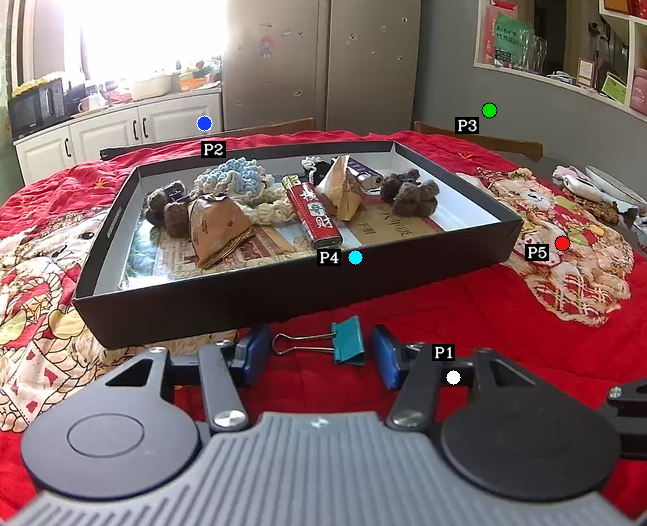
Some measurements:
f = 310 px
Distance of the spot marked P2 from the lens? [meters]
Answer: 1.434
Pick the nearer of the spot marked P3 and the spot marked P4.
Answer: spot marked P4
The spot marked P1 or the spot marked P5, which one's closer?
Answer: spot marked P1
